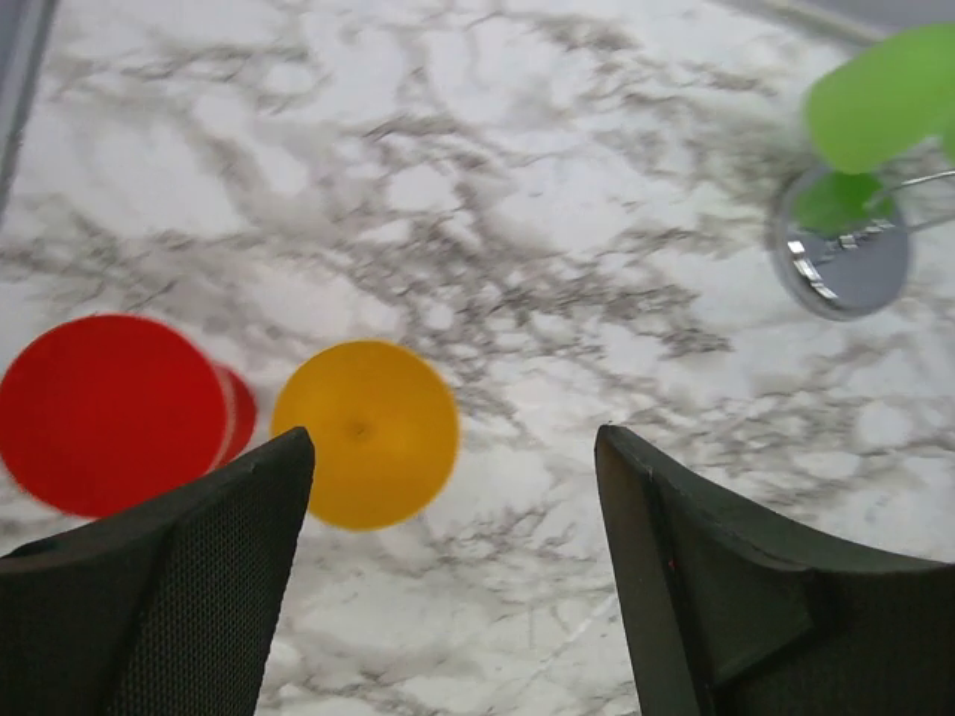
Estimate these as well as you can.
Splitting the image with a vertical line between the orange foot disc and the red round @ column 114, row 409, is the orange foot disc in the left or right part? Right.
To look directly at the red round, should a person facing the camera head-on turn right or left? Right.
